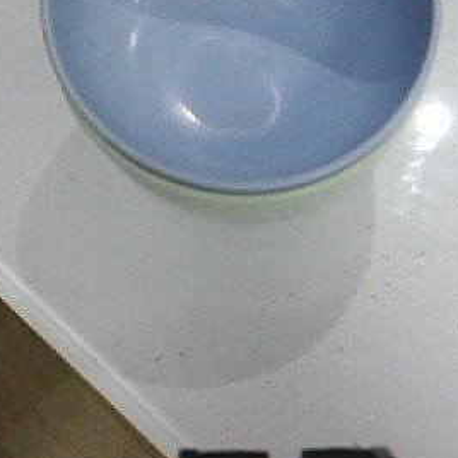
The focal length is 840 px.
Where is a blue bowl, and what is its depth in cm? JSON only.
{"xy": [238, 40], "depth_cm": 34.1}
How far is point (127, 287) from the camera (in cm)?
32.7
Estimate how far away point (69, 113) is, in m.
0.354
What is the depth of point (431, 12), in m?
0.289
